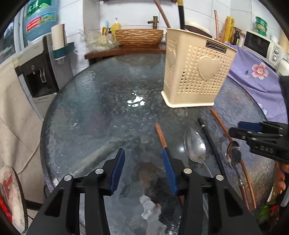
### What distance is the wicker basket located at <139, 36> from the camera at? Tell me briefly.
Roughly 583 mm from the viewpoint.

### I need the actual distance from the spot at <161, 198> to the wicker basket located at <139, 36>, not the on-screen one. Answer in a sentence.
The distance is about 819 mm.

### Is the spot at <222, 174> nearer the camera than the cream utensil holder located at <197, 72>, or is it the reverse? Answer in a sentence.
The spot at <222, 174> is the nearer one.

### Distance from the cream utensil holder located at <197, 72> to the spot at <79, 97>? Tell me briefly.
Roughly 278 mm in a straight line.

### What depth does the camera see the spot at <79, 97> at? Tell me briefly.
About 252 mm from the camera.

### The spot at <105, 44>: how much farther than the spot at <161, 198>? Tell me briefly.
517 mm, approximately.

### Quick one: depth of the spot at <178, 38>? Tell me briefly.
126 mm from the camera.

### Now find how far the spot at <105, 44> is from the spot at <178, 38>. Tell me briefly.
Approximately 753 mm.

